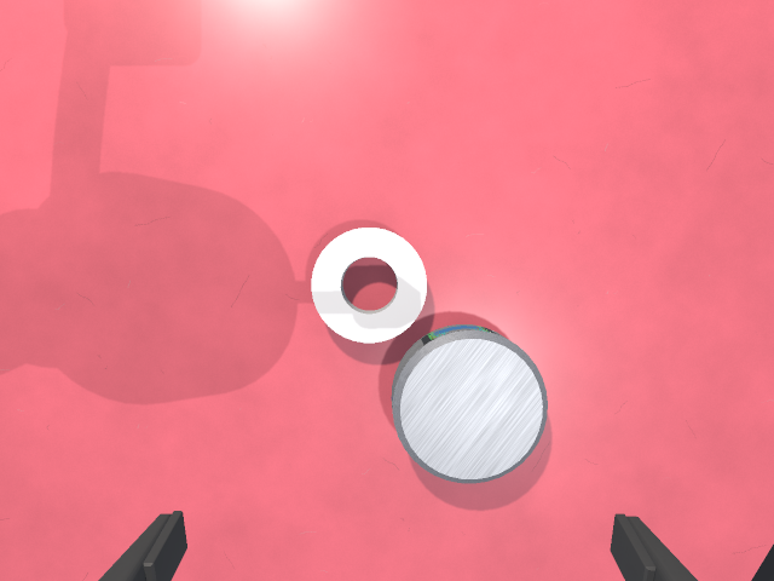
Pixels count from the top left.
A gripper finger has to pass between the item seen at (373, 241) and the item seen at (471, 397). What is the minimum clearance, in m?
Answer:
Roughly 0.01 m
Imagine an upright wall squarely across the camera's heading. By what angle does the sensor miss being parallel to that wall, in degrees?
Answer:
Roughly 87 degrees
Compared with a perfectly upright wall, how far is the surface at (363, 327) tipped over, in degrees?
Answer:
Roughly 90 degrees
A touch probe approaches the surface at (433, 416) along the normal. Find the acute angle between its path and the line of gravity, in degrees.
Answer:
Roughly 0 degrees
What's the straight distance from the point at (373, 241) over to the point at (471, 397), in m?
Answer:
Roughly 0.10 m
